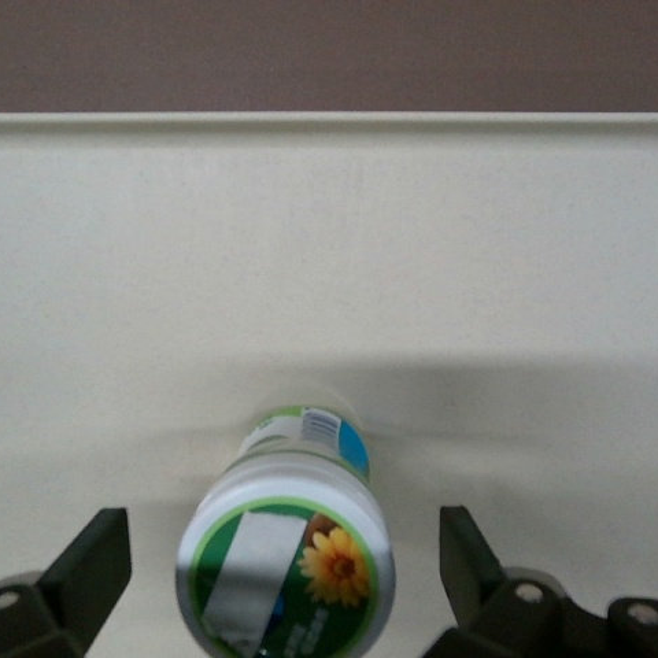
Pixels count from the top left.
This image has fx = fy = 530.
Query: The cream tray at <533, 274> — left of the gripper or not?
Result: No.
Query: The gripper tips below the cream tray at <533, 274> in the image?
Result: Yes.
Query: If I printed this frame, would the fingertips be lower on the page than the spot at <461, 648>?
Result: No.
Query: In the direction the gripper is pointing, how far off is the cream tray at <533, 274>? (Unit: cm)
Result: 5.6 cm.
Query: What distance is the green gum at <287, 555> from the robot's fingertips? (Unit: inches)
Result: 1.2 in.
